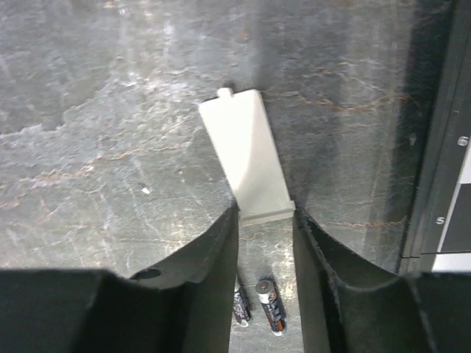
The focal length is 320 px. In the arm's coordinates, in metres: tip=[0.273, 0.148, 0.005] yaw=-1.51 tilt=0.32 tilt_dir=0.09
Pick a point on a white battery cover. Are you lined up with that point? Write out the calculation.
White battery cover: at (248, 154)
Spot straight below the gripper: (265, 213)
Gap right in the picture ≈ -0.007 m
Gap up in the picture ≈ 0.031 m
Picture right, in the arm's axes = (cos(yaw), sin(yaw)) = (cos(-1.51), sin(-1.51)) = (0.061, -0.998)
Picture up, in the arm's axes = (-sin(yaw), cos(yaw)) = (0.998, 0.061)
Move = gap right × picture right + gap up × picture up = -0.007 × (0.061, -0.998) + 0.031 × (0.998, 0.061) = (0.031, 0.009) m
Goal = tip + move = (0.273, 0.148) + (0.031, 0.009) = (0.304, 0.157) m
Distance to move = √(0.031² + 0.009²) = 0.032 m
Lined up (within 0.02 m)? 0.032 ≥ 0.02, so no
